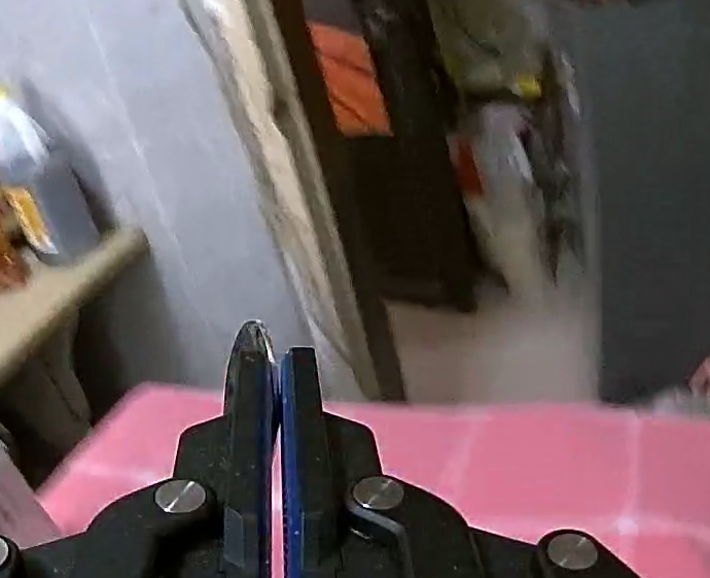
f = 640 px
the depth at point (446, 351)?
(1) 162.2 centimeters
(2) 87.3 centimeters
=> 1
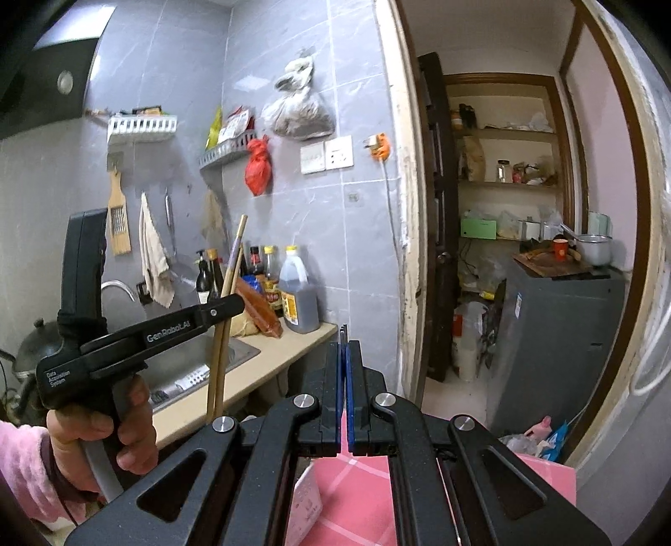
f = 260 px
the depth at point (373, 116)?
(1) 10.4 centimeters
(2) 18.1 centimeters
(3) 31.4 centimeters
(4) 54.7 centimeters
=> 4
